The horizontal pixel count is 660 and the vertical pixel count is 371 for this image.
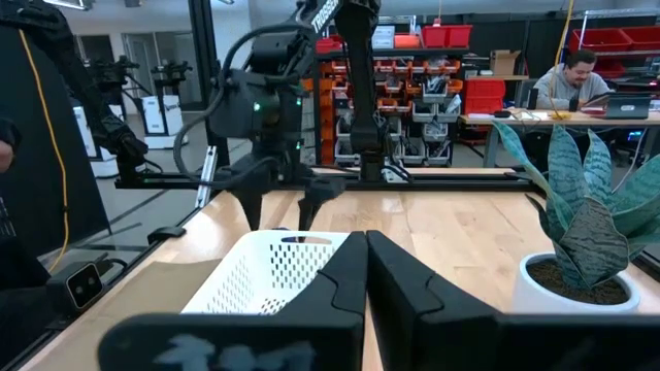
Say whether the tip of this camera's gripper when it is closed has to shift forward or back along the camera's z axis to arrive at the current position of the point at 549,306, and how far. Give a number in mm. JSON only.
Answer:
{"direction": "forward", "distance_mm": 200}

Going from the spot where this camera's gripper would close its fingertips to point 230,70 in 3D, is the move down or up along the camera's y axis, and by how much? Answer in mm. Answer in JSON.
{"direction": "up", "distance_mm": 144}

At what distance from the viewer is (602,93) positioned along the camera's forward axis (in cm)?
216.6

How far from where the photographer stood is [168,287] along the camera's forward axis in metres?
0.42

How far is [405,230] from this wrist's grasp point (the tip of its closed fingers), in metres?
0.47

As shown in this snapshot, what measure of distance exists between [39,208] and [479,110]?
272.4 centimetres

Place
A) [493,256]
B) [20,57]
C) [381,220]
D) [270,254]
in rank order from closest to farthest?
[270,254]
[493,256]
[381,220]
[20,57]

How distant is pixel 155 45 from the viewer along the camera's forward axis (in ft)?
13.13

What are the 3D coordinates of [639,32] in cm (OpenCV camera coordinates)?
(335.3, -167.4, 356.9)

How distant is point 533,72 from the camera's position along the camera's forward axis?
12.266 feet

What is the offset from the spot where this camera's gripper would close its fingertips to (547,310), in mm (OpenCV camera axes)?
(194, 100, 202)

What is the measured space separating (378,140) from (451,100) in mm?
1589

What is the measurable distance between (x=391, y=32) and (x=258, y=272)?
2052 millimetres

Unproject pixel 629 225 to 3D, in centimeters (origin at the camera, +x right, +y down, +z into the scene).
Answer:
(24.2, 3.2, 26.6)

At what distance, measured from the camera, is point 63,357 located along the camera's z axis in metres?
0.32

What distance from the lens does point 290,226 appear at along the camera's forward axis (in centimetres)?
58.2

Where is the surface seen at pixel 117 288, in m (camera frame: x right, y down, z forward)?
(-0.274, 0.130, 0.419)

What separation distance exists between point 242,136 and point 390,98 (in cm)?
194.7

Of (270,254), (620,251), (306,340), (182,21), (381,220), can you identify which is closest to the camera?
(306,340)

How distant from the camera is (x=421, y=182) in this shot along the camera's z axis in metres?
0.73

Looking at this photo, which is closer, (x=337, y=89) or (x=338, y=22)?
(x=338, y=22)

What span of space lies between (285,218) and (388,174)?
27.6cm

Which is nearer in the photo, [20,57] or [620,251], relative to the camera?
[620,251]

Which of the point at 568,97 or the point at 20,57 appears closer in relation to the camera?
the point at 20,57

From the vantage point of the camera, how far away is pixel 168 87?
149.83 inches

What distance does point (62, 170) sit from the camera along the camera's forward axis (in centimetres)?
188.6

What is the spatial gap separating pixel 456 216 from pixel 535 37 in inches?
161.23
